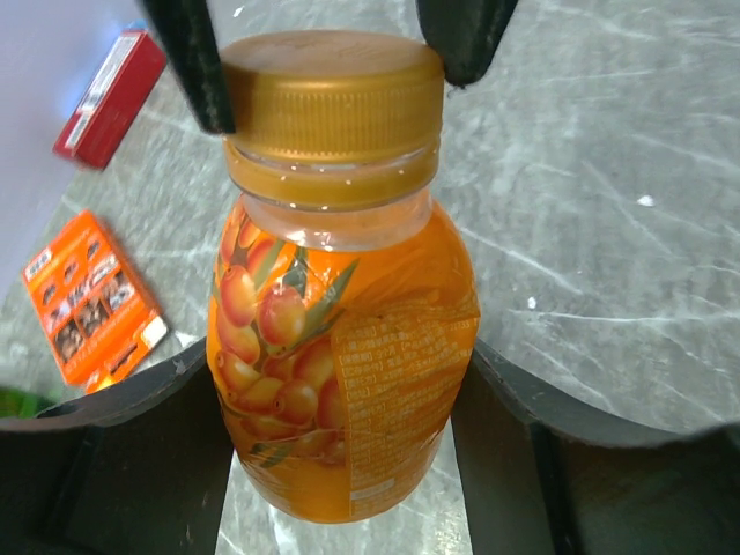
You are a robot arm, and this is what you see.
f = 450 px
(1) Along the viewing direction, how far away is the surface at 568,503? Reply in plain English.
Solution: From where the picture was taken, the surface at 568,503 is about 6.0 centimetres away.
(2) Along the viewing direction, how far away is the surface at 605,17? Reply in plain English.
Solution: From where the picture was taken, the surface at 605,17 is about 38.4 centimetres away.
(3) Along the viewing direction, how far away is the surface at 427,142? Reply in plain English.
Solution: From where the picture was taken, the surface at 427,142 is about 7.5 centimetres away.
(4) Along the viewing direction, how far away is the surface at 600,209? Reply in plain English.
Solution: From where the picture was taken, the surface at 600,209 is about 32.1 centimetres away.
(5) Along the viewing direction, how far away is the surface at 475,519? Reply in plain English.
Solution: From where the picture was taken, the surface at 475,519 is about 10.9 centimetres away.
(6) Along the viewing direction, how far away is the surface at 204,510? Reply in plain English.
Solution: From where the picture was taken, the surface at 204,510 is about 10.5 centimetres away.
